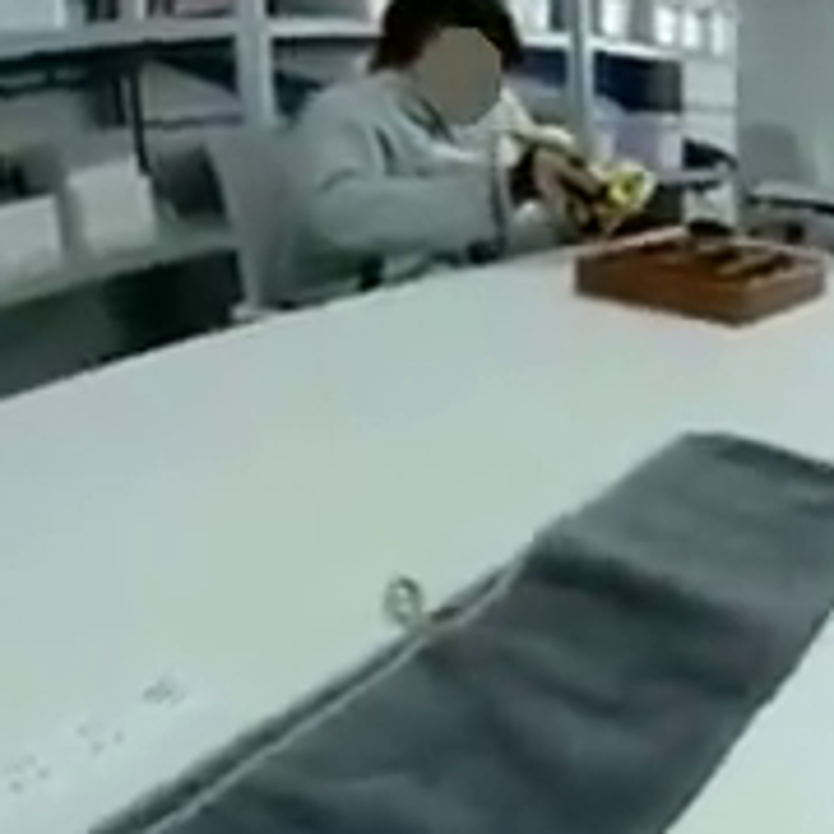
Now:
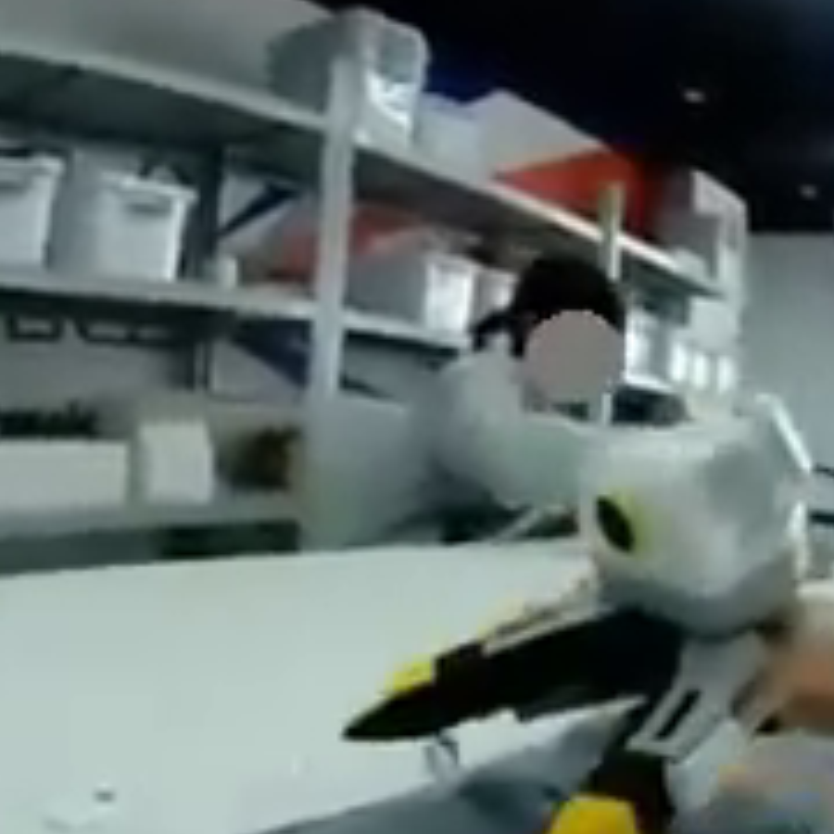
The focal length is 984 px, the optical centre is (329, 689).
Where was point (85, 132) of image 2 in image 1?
out of view
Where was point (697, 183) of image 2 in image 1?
out of view
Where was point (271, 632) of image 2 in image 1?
[67, 524]
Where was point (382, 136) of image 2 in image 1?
out of view
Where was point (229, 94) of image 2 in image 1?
out of view
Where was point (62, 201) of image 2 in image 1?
out of view
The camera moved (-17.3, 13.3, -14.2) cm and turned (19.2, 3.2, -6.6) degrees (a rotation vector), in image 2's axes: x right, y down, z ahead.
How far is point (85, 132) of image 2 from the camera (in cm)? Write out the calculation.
Same point in image 1: out of view, so can't triangulate
Depth ≈ 254.3 cm
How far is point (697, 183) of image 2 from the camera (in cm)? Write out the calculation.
Same point in image 1: out of view, so can't triangulate
Depth ≈ 464.8 cm
